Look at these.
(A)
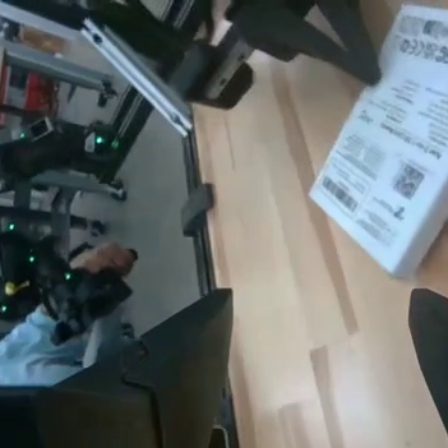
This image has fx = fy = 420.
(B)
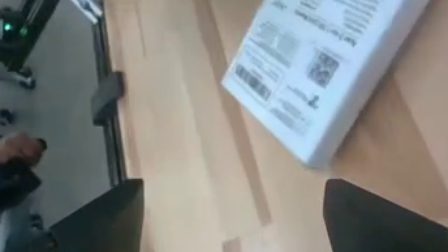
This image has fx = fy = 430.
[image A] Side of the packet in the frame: right.
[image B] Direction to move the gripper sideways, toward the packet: right.
